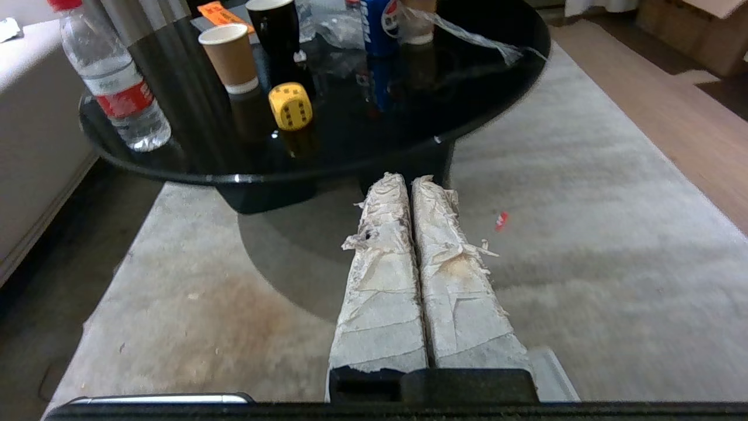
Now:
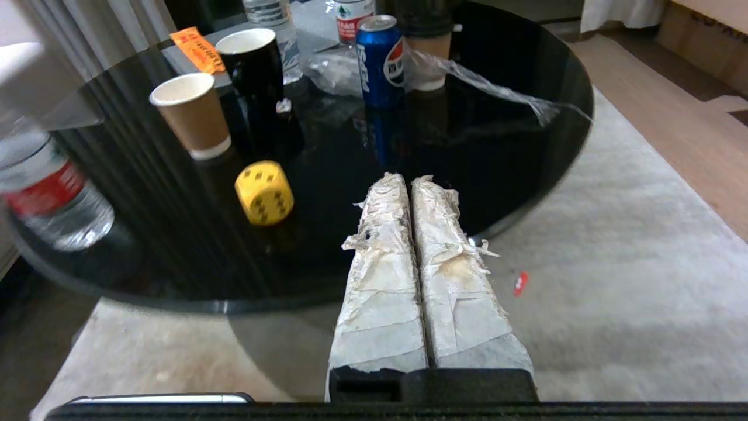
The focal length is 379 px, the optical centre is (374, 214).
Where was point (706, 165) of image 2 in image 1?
[670, 127]
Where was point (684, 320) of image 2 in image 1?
[637, 246]
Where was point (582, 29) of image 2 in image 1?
[567, 13]
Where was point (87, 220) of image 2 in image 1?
[154, 128]
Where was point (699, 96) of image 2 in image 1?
[669, 71]
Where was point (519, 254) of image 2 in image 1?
[501, 199]
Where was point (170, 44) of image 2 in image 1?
[198, 16]
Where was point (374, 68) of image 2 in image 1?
[374, 21]
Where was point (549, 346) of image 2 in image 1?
[523, 266]
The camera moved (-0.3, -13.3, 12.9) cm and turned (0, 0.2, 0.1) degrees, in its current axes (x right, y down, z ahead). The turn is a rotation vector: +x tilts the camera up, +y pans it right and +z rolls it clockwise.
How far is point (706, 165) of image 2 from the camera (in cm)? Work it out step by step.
In image 1: (670, 127)
Lens distortion: small
Without the rotation = (670, 127) rotated by (0, -0.2, -0.1) degrees = (668, 127)
Disparity in x = 668 - 706 = -38 px
Pixels from centre = 668 - 374 = 294 px
Depth = (focal length * move right - pixels from centre * move ahead) / disparity = (379 * (-0.3) - 294 * 12.9) / (-38) = (-113.7 - 3792.6) / (-38) = -3906.3 / (-38) = 102.8 cm
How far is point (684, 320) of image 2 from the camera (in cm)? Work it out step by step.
In image 1: (637, 246)
Lens distortion: small
Without the rotation = (637, 246) rotated by (0, -0.2, -0.1) degrees = (635, 245)
Disparity in y = 245 - 320 = -75 px
Pixels from centre = 245 - 214 = 31 px
Depth = (focal length * move down - pixels from centre * move ahead) / disparity = (379 * (-13.3) - 31 * 12.9) / (-75) = (-5040.7 - 399.9) / (-75) = -5440.6 / (-75) = 72.5 cm
